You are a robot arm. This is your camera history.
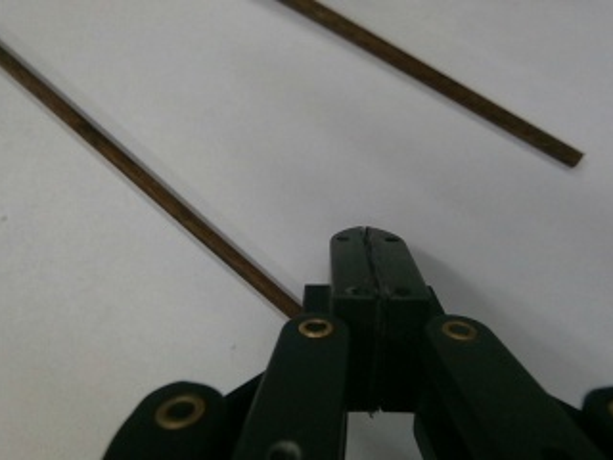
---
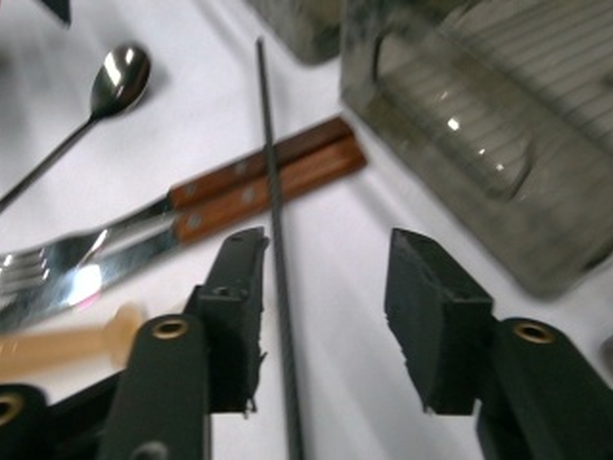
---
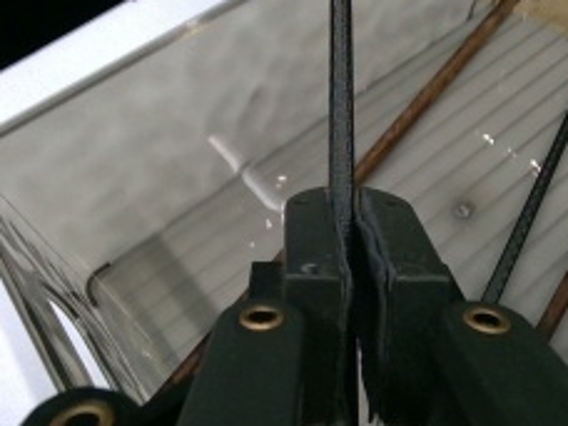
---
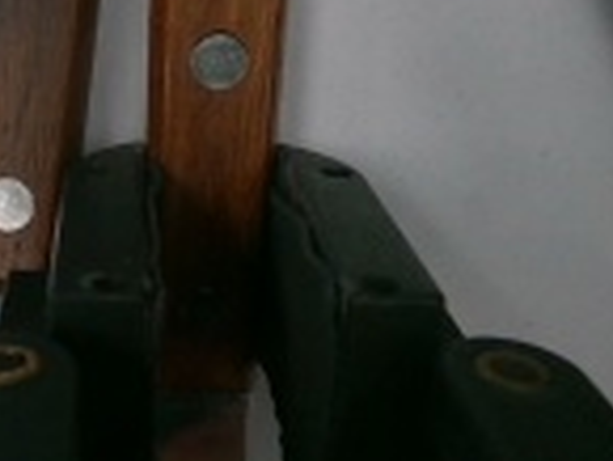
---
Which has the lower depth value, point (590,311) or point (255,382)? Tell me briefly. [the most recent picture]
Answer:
Point (255,382) is the nearer one.
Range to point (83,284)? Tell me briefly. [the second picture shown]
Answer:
It's roughly 179 mm from the lens.
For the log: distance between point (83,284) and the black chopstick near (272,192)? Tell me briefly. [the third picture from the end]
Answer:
Roughly 94 mm in a straight line.
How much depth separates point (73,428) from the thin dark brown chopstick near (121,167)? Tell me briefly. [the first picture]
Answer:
Estimated 27 mm.
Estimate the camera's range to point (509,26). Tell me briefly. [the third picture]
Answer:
253 mm.
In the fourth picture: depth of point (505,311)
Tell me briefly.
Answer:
About 114 mm.
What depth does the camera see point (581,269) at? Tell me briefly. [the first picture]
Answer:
The depth is 116 mm.
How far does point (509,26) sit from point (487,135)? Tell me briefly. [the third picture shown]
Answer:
That's roughly 71 mm.
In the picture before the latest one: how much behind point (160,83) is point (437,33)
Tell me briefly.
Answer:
Estimated 77 mm.
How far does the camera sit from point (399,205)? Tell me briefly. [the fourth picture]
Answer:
Looks like 109 mm.
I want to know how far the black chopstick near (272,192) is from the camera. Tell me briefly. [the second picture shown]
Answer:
Its depth is about 191 mm.
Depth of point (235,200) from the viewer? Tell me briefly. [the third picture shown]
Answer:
I'd say 220 mm.
